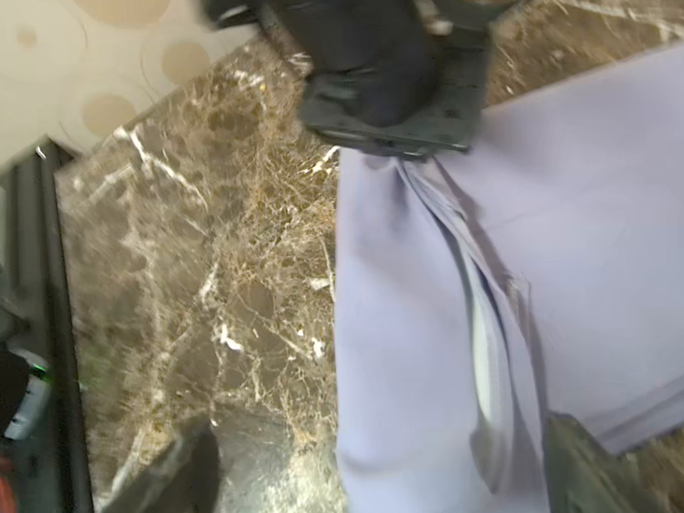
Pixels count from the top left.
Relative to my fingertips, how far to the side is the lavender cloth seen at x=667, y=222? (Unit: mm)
Best guess: 171 mm to the right.
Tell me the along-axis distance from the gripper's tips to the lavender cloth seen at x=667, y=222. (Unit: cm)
About 16.0 cm along the axis.
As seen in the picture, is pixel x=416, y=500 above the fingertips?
No.
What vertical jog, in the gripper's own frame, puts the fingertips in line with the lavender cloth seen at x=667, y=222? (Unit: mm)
You'd move 38 mm down.
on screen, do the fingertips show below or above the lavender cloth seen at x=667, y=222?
In the image, the fingertips are below the lavender cloth seen at x=667, y=222.
